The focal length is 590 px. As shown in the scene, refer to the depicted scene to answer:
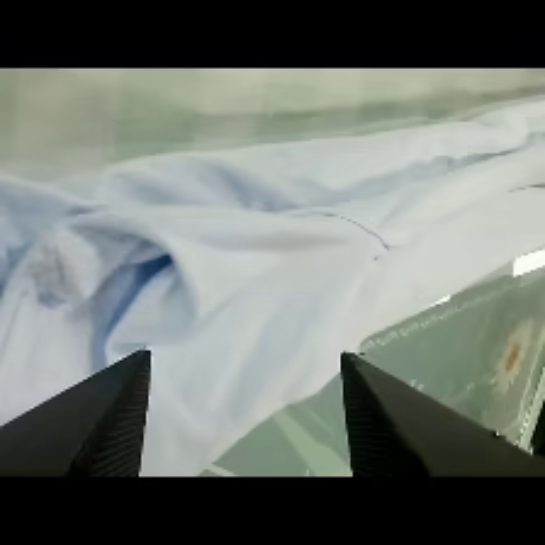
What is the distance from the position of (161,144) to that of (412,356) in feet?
1.091

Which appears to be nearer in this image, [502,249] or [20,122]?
[20,122]

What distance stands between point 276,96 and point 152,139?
2.85 inches

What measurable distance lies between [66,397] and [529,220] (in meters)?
0.600

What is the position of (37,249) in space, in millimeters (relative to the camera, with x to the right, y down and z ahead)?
(-78, -12, 212)

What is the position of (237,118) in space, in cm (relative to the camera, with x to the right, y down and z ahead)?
(-0.7, -7.3, 26.0)

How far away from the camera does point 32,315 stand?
22.0 centimetres

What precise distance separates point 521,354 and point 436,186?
42.5 cm

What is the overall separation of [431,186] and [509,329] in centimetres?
33.9

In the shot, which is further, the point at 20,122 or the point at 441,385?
the point at 441,385

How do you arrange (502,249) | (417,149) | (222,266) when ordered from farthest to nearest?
1. (502,249)
2. (417,149)
3. (222,266)

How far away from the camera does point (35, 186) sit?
0.667 feet

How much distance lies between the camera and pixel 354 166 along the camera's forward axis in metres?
0.338

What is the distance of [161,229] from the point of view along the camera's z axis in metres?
0.247

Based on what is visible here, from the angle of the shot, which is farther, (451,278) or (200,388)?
(451,278)

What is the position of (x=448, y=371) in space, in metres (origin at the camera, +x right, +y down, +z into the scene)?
(0.192, 0.088, 0.575)

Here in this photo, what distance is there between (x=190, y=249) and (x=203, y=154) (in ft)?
0.139

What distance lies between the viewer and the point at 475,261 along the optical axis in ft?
1.722

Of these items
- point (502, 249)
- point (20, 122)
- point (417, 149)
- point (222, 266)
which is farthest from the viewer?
point (502, 249)

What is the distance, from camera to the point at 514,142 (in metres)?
0.498

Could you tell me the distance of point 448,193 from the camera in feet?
1.446

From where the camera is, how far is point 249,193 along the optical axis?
282mm

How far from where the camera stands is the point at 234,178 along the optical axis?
0.272 meters
